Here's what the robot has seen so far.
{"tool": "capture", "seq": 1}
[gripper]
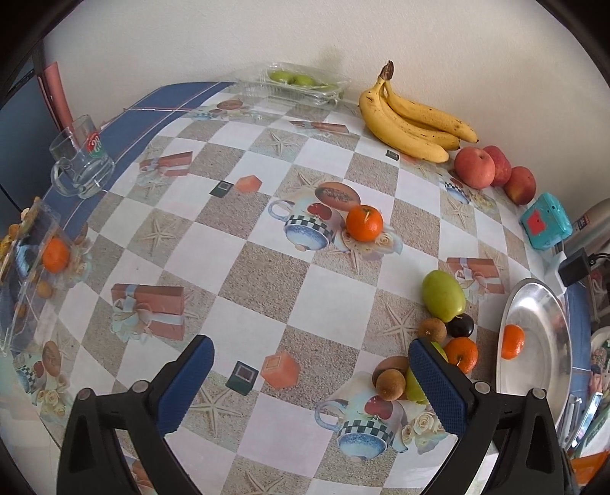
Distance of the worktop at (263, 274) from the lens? about 209 mm
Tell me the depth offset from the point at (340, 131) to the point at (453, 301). about -138 mm
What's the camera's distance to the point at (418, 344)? about 100 mm
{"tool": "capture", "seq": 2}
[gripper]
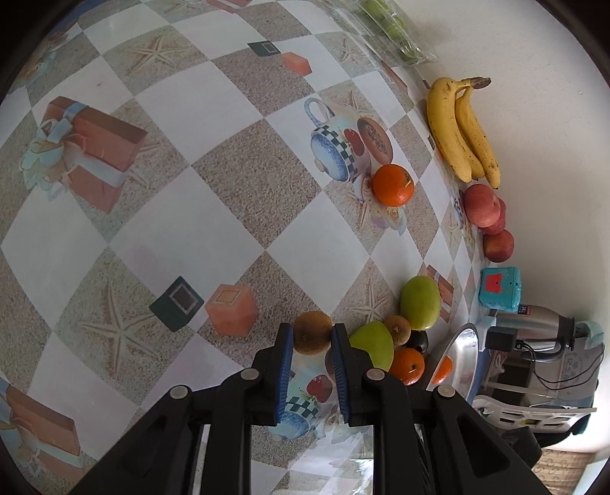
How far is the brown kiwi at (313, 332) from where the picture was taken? about 122 mm
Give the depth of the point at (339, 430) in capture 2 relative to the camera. about 173 mm
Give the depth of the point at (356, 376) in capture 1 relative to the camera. about 179 mm
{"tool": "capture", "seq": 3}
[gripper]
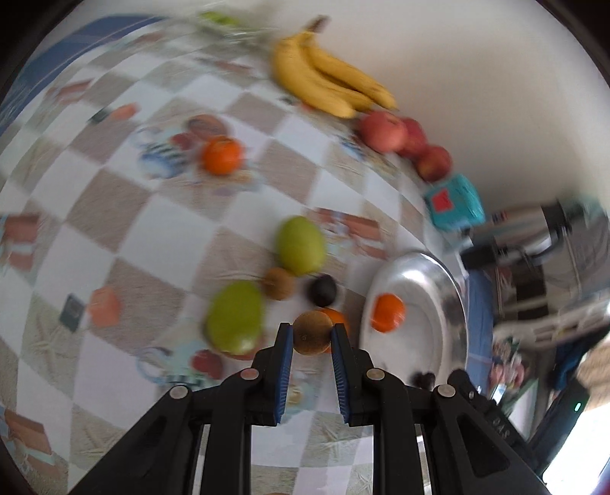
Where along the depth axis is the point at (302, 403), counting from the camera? about 178 mm
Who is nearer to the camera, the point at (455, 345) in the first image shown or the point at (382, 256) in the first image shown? the point at (455, 345) in the first image shown
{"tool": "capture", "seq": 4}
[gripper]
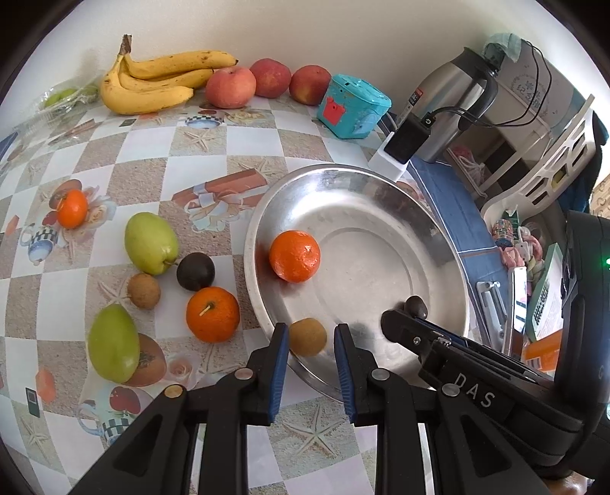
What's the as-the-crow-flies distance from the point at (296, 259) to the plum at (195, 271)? about 71 mm
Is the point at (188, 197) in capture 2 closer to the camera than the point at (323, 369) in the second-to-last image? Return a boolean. true
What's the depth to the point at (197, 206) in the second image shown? about 112 mm
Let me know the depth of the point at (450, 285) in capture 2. about 281 mm
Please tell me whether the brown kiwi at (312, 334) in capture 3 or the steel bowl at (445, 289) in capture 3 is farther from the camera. the steel bowl
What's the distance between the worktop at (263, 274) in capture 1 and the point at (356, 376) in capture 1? about 121 mm
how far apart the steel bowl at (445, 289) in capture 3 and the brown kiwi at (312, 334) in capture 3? about 267 mm
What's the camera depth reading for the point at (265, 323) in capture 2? about 136 mm
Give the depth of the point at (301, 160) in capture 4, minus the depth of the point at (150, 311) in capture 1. 76 mm
